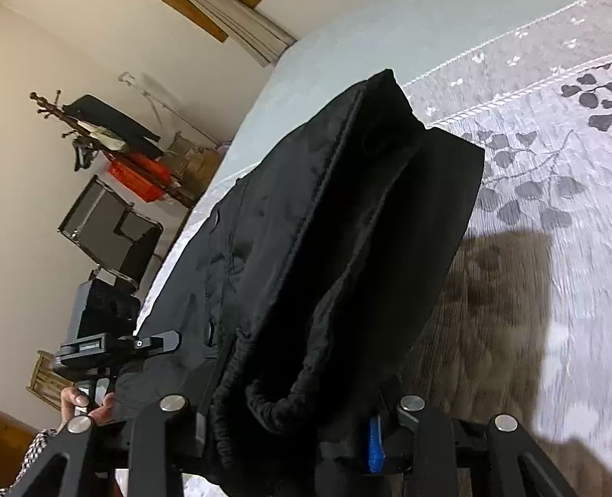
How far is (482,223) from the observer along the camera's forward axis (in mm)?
230

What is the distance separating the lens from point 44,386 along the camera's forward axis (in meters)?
1.553

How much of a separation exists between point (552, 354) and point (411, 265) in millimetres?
121

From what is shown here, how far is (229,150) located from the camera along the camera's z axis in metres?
1.100

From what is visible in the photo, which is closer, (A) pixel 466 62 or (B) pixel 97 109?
(A) pixel 466 62

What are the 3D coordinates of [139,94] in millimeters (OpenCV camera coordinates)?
(-1457, -1384, 2319)

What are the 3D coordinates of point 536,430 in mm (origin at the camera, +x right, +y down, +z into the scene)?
(129, 98, 121)

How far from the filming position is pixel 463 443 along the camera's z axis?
66 millimetres

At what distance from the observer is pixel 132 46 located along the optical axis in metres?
1.996

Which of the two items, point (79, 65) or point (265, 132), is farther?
point (79, 65)

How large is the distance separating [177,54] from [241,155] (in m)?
1.895

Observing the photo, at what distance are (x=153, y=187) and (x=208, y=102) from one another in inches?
35.60

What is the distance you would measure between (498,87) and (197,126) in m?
2.884

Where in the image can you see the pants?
(345,270)

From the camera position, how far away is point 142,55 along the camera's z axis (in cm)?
206.6

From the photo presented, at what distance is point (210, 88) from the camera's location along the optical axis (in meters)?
2.345

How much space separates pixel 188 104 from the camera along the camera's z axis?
2.507 m

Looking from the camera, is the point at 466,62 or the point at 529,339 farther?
the point at 466,62
